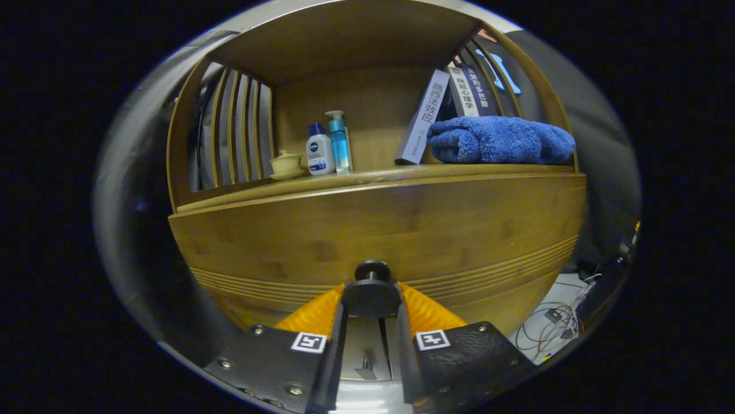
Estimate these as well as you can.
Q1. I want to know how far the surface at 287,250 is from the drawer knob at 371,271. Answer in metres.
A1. Roughly 0.073 metres

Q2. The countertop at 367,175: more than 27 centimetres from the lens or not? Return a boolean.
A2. False

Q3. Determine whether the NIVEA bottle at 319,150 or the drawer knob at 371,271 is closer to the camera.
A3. The drawer knob

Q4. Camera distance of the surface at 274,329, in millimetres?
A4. Roughly 67 millimetres

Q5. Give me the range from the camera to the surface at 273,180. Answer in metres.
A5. Roughly 0.418 metres

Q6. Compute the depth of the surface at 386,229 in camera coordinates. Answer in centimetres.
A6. Roughly 13.9 centimetres

